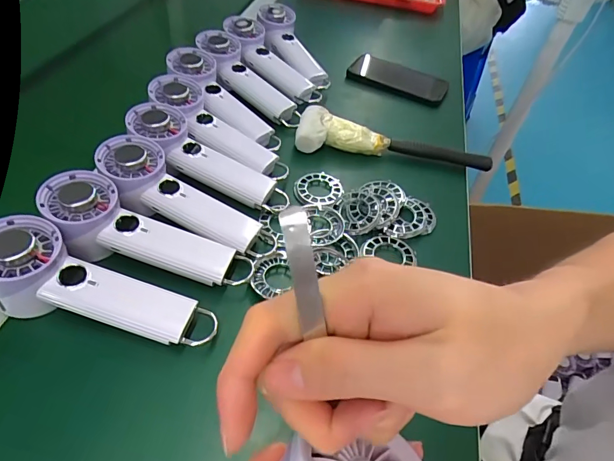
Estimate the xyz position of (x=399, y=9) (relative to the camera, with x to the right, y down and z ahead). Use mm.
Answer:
(220, -525, 968)

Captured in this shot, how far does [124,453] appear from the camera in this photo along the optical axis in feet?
0.94

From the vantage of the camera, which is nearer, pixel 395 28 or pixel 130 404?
pixel 130 404

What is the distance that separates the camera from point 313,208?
455mm

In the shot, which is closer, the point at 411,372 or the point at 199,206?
the point at 411,372

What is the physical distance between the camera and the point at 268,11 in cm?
66.6

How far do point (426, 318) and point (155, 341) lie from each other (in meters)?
0.26

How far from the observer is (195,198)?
1.344 feet

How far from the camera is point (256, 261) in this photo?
1.288 ft

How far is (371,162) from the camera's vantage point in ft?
1.82

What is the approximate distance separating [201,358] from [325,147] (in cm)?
31.8

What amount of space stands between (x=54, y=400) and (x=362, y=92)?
23.26 inches

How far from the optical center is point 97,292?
32.6cm

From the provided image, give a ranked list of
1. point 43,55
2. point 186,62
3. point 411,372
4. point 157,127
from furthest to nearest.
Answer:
1. point 43,55
2. point 186,62
3. point 157,127
4. point 411,372

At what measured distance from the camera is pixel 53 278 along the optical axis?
31.9 centimetres

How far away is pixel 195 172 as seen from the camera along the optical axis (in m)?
0.45

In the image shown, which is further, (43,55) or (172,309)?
(43,55)

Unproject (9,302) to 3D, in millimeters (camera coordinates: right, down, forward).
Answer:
(-235, 57, 321)

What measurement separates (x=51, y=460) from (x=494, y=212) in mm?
952

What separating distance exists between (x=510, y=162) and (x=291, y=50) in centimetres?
168.8

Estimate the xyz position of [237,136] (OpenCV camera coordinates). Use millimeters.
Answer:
(-84, -113, 490)

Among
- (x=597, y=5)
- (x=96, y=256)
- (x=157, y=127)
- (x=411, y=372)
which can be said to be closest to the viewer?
(x=411, y=372)

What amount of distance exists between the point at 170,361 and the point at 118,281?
0.256 feet
